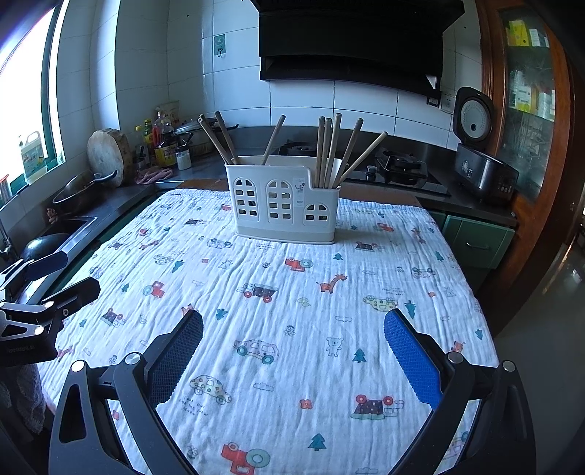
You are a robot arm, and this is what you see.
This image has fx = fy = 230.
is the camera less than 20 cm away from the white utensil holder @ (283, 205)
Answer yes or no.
No
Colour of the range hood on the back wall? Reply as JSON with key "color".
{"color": "black"}
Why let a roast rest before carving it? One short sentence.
Resting helps the meat hold on to its juices when it's cut.
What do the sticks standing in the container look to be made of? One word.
wood
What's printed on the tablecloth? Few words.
small vehicles, trees and animals
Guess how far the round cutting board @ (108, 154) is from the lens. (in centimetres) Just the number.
66.9
